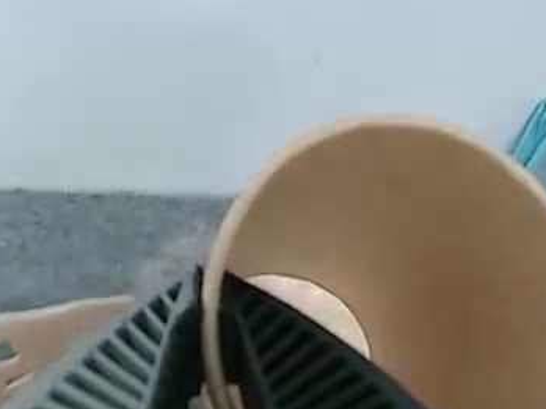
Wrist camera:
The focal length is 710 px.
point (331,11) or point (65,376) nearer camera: point (65,376)
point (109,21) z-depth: 40.0 centimeters
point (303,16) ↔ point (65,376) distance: 35.4 centimeters
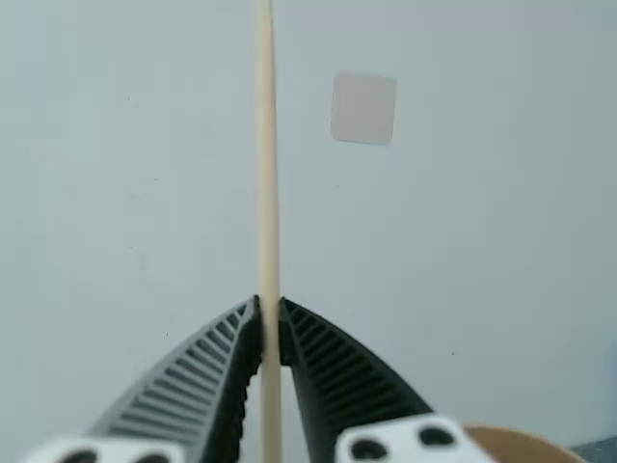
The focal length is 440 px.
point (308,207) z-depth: 36.2 centimeters
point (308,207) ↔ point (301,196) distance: 1.1 centimeters
